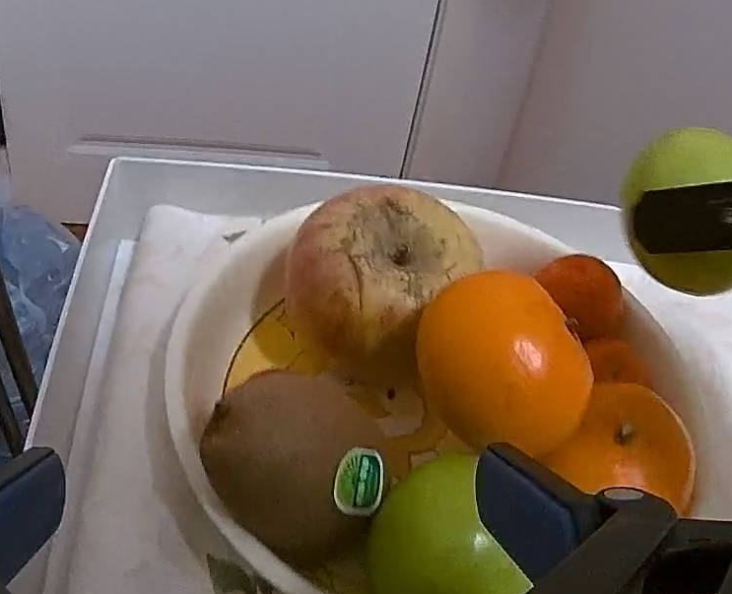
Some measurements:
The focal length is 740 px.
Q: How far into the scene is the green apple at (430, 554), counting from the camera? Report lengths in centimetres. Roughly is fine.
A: 19 cm
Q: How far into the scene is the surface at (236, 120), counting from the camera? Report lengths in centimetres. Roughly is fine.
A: 129 cm
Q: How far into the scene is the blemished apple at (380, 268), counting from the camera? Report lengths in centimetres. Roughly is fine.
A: 25 cm
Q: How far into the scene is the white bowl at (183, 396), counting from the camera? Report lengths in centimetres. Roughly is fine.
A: 23 cm
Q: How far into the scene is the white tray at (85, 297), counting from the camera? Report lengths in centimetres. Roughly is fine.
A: 27 cm
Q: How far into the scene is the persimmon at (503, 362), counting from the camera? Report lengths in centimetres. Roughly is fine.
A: 20 cm
